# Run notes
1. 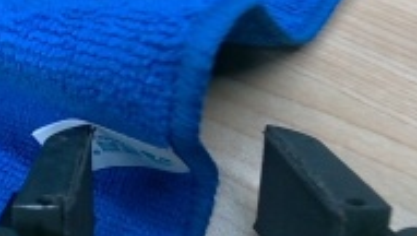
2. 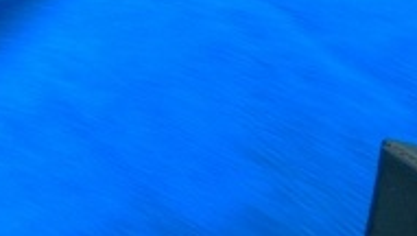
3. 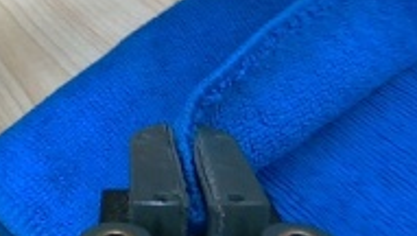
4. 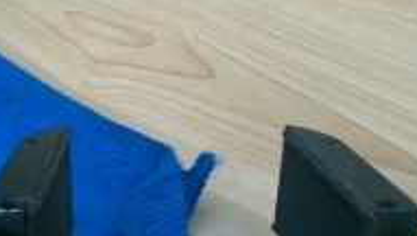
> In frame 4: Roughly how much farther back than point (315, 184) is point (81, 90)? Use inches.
Depth difference is 2.8 inches.
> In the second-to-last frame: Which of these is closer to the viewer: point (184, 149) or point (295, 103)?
Point (184, 149).
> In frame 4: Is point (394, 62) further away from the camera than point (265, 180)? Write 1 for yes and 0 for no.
1
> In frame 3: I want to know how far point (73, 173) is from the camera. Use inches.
5.3 inches, roughly.
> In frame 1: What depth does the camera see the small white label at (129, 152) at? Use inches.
The depth is 3.8 inches.
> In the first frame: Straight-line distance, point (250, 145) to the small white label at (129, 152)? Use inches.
approx 1.6 inches
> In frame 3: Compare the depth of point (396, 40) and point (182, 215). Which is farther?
It's point (396, 40).
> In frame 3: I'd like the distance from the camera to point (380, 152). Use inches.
Point (380, 152) sits about 6.3 inches away.
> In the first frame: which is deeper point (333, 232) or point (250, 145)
It would be point (250, 145).
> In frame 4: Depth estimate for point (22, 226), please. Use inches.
Looks like 2.5 inches.
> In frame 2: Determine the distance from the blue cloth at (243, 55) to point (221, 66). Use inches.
Somewhere around 0.4 inches.
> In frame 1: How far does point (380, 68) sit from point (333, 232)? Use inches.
About 3.3 inches, straight-line.
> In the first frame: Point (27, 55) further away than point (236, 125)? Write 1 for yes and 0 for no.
0
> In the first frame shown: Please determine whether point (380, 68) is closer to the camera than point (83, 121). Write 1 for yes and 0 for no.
0
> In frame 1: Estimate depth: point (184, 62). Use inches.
3.2 inches, roughly.
